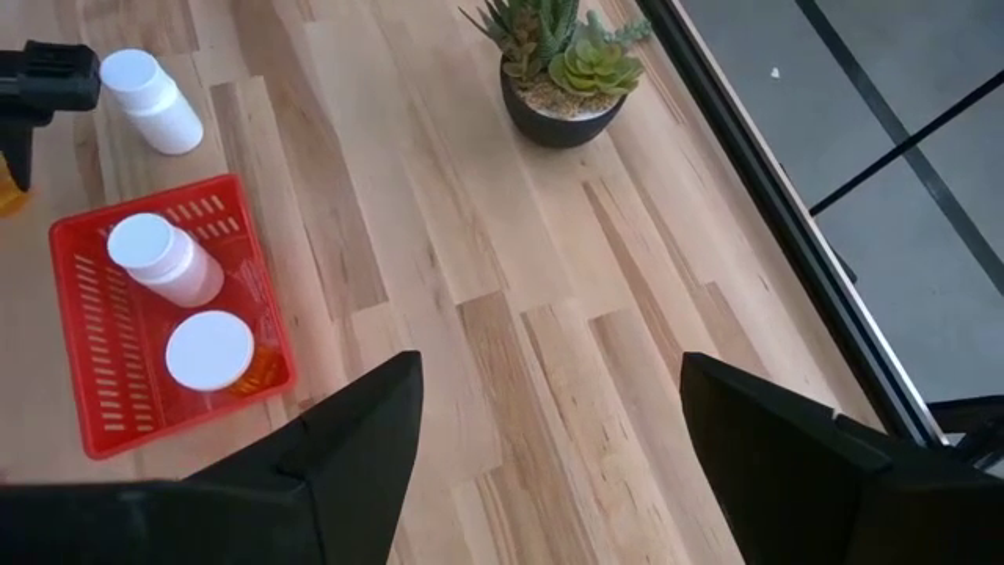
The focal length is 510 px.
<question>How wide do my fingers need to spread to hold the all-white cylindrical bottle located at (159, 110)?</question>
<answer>40 mm</answer>
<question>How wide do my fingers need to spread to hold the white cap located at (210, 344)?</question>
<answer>47 mm</answer>
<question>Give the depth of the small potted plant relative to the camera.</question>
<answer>373 mm</answer>
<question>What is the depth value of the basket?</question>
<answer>314 mm</answer>
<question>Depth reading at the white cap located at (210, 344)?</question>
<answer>286 mm</answer>
